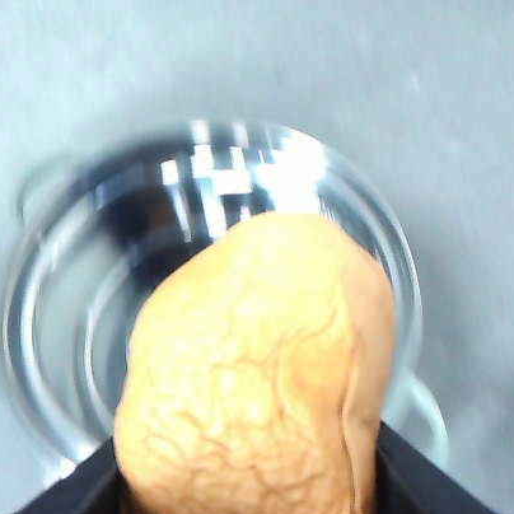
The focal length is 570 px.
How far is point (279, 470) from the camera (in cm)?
8.6
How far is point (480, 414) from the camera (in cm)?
42.2
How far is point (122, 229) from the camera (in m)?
0.40
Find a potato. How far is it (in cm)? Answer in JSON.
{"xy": [250, 414], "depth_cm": 8.6}
